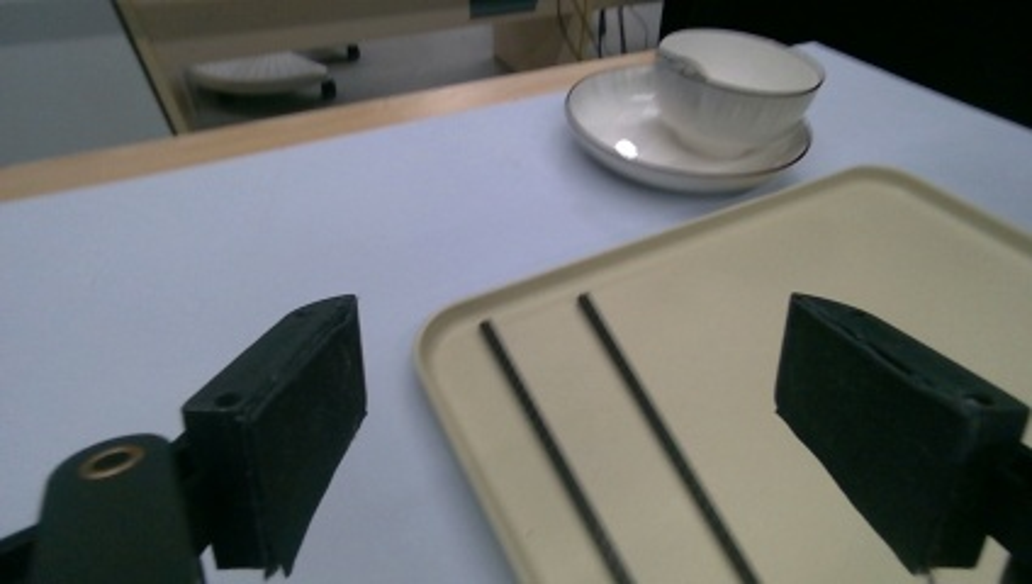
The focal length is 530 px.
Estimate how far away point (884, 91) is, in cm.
51.7
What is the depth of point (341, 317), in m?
0.092
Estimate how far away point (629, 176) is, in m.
0.382
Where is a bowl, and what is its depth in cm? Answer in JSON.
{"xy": [714, 113], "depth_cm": 34.4}
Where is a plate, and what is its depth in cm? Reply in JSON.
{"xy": [621, 132], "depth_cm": 41.8}
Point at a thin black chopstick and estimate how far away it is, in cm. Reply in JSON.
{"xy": [690, 480], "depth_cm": 21.6}
